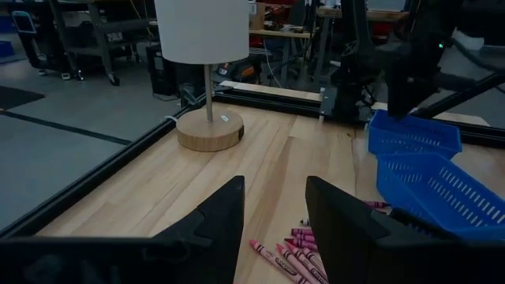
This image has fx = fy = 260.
### From the camera's view, is it untrue that the lamp at pixel 202,24 is not to the left of the crayon at pixel 289,272?
yes

### Rotating the picture 90 degrees counterclockwise, which would sit farther left, the crayon at pixel 289,272 or the lamp at pixel 202,24?
the lamp

### If the image were rotated 90 degrees counterclockwise, would the crayon at pixel 289,272 be below or above the lamp at pixel 202,24?
above

